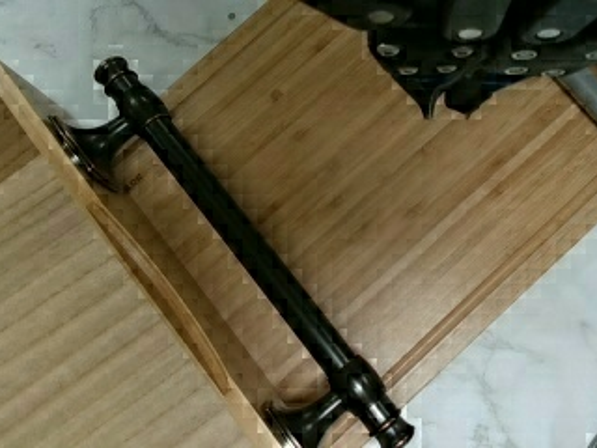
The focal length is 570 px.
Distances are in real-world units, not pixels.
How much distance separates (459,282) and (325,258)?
98mm

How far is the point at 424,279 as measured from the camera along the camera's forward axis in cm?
41.1

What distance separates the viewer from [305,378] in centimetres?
40.6

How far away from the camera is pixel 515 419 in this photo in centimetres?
39.8

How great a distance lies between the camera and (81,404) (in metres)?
0.418

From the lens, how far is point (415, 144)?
0.429 meters

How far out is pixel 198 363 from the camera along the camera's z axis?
12.83 inches

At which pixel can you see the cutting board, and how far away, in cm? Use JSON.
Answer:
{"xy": [377, 178], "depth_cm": 42.7}

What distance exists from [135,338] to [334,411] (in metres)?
0.163

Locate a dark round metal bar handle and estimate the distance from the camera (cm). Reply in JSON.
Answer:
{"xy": [237, 243], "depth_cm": 37.0}

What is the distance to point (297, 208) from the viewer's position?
42.9 cm

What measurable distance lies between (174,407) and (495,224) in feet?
0.862

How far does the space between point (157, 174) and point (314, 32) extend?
0.541ft

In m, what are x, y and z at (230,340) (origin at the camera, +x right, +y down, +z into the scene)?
(-0.045, 0.077, 0.386)

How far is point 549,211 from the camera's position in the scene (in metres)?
0.410

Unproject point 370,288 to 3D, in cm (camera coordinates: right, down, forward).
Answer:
(5.2, 4.7, 41.4)
